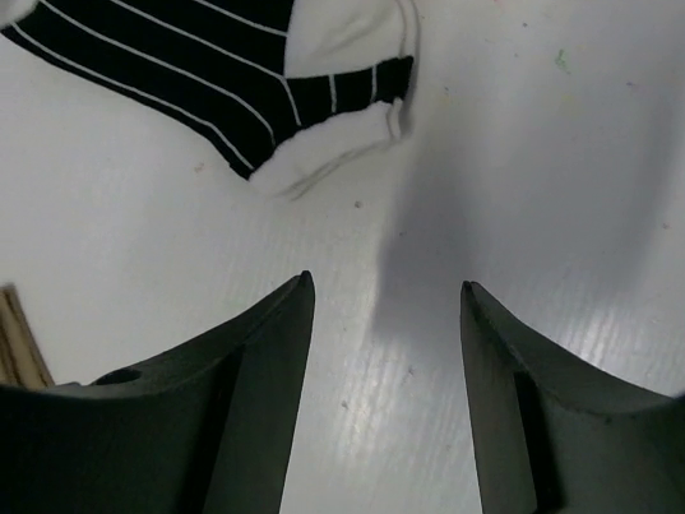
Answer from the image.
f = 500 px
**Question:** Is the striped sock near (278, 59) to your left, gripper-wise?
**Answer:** Yes

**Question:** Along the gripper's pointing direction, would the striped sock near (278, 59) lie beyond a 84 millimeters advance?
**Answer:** Yes

